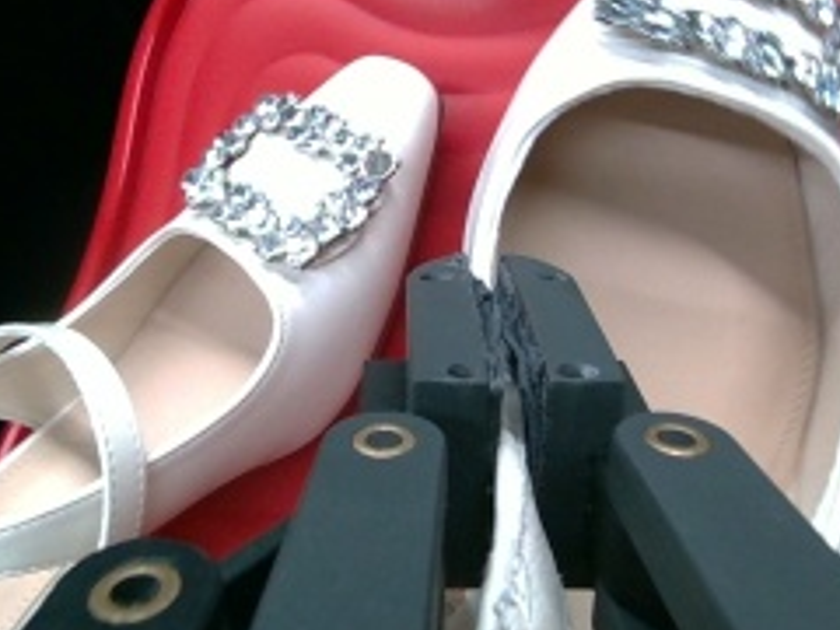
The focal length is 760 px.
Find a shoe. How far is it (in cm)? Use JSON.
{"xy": [194, 372], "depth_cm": 22.1}
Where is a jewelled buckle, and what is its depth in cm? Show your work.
Location: (292, 211)
Edge pixels: (245, 241), (332, 114)
Apparent size = √((332 - 245)² + (241 - 114)²) = 154 px
Real size ≈ 4.0 cm
Distance = focal length × real size / apparent size = 760 × 4.0 / 154 = 19.7 cm
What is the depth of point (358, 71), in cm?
20.6
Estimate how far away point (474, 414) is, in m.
0.081
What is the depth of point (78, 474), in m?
0.199
